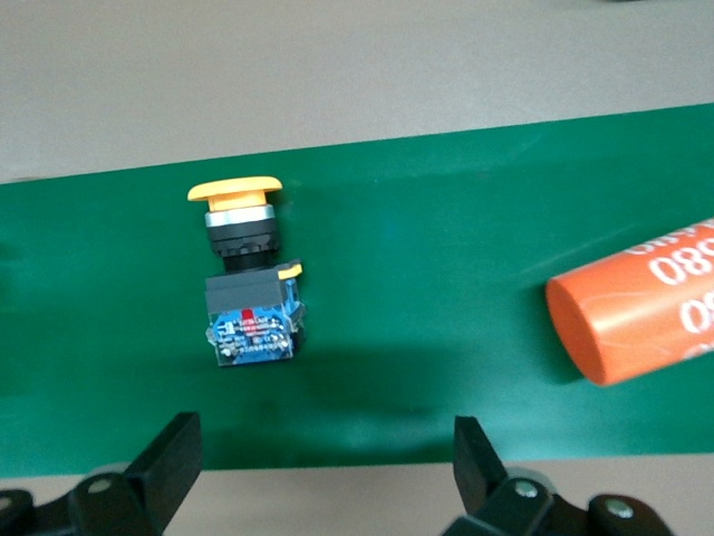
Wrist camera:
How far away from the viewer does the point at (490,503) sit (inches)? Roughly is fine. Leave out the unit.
4
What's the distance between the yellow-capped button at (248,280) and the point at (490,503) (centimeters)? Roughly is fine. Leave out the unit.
12
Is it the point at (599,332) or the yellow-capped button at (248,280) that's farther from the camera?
yellow-capped button at (248,280)
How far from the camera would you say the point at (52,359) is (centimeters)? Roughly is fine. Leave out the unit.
21
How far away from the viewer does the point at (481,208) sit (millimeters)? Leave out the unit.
192
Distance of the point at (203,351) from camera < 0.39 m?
Yes.
